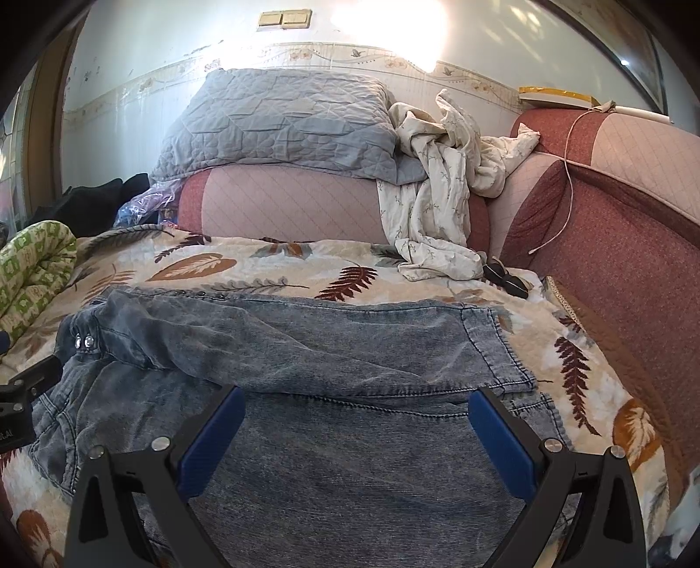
Camera distance of the spot at 284,344?
[A] 7.0 inches
[B] 15.0 inches
[C] 10.3 inches
Answer: C
Camera distance of the spot at 417,424?
[A] 4.2 inches
[B] 6.0 inches
[C] 8.8 inches
Answer: C
Camera distance of the spot at 388,289?
[A] 17.7 inches
[B] 9.5 inches
Answer: A
Camera distance of the spot at 248,154?
[A] 10.5 inches
[B] 36.5 inches
[C] 19.6 inches
Answer: C
Camera distance of the spot at 436,350?
[A] 6.8 inches
[B] 12.6 inches
Answer: B
Camera distance of the spot at 434,388?
[A] 2.3 inches
[B] 4.8 inches
[C] 10.0 inches
[D] 21.0 inches
Answer: C
Along the viewing direction, how far away is the spot at 508,169?
[A] 11.1 inches
[B] 23.3 inches
Answer: B
Determine the distance from the spot at 388,289 to the spot at 417,424.
[A] 10.4 inches
[B] 21.7 inches
Answer: A
